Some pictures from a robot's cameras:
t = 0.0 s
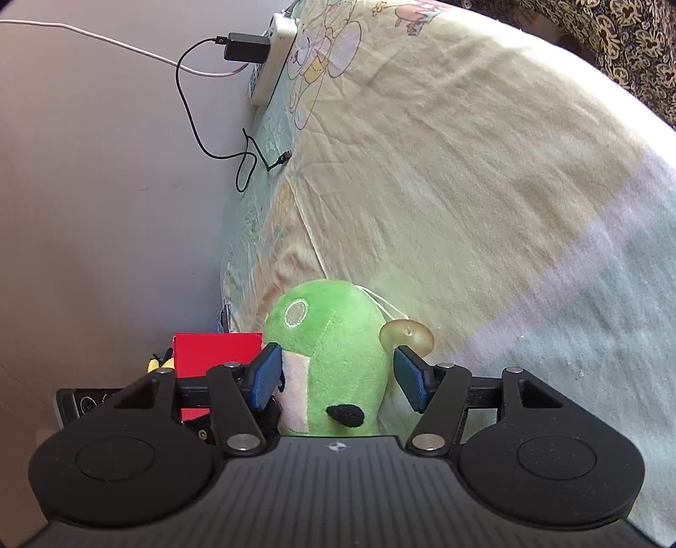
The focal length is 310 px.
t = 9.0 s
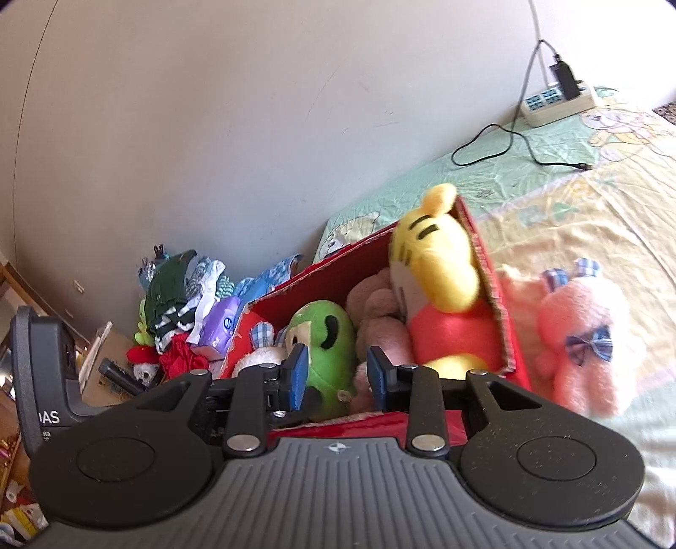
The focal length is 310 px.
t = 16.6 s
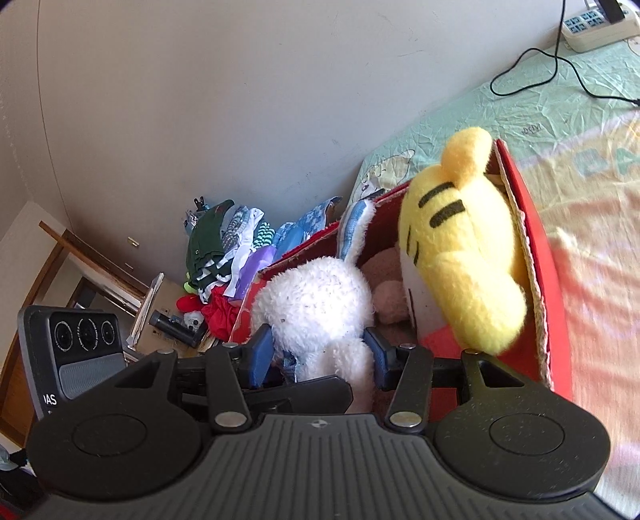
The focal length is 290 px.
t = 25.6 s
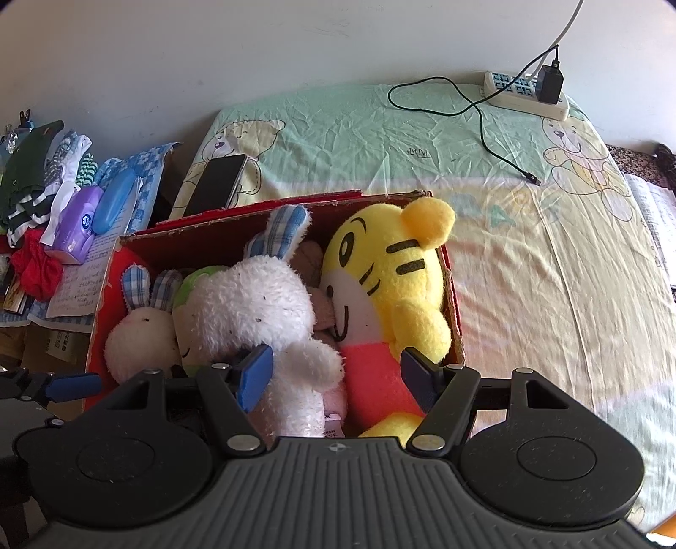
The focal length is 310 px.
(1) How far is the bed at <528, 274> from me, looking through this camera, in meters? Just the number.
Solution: 0.312
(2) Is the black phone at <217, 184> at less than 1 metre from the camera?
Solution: yes
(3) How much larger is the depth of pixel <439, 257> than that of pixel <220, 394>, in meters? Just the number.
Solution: 0.123
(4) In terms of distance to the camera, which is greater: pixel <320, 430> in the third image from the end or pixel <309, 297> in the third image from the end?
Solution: pixel <309, 297> in the third image from the end
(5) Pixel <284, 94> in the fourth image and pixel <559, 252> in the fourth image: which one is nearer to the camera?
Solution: pixel <559, 252> in the fourth image
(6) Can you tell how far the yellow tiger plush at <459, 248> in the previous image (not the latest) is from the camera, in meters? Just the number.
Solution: 0.106
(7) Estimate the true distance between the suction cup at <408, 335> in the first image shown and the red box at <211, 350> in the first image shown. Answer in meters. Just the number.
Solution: 0.306
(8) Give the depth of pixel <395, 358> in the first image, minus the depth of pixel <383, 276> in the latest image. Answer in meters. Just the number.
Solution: -0.048
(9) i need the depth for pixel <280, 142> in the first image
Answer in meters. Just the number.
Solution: 0.399
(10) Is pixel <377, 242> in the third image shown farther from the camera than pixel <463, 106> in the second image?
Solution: no
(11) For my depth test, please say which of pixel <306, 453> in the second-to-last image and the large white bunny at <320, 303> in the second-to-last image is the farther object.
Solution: large white bunny at <320, 303> in the second-to-last image
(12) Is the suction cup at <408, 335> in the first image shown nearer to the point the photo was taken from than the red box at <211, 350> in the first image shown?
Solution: yes
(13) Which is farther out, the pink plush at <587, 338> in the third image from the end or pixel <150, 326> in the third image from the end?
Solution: pixel <150, 326> in the third image from the end
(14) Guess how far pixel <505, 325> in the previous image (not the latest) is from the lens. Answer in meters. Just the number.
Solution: 0.087
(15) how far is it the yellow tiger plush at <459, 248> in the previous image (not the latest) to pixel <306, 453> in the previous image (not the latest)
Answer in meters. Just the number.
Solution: 0.091
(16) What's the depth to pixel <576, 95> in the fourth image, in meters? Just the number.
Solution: 0.461
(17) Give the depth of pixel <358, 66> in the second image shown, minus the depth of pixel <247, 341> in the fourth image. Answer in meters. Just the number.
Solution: 0.388
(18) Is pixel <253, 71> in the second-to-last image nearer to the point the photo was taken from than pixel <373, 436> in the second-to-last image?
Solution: no
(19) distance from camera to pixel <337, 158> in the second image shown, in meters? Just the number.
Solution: 0.689
